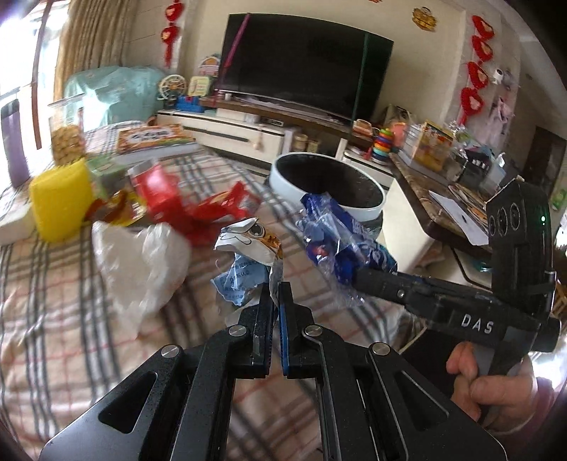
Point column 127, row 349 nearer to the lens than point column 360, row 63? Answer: yes
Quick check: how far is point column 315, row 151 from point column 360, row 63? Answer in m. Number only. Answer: 0.715
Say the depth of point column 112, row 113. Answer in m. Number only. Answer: 1.124
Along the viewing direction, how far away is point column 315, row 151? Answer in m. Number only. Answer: 1.395
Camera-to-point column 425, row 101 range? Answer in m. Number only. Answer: 1.119
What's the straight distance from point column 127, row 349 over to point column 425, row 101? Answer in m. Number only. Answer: 1.932
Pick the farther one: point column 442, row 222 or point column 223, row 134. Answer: point column 223, row 134
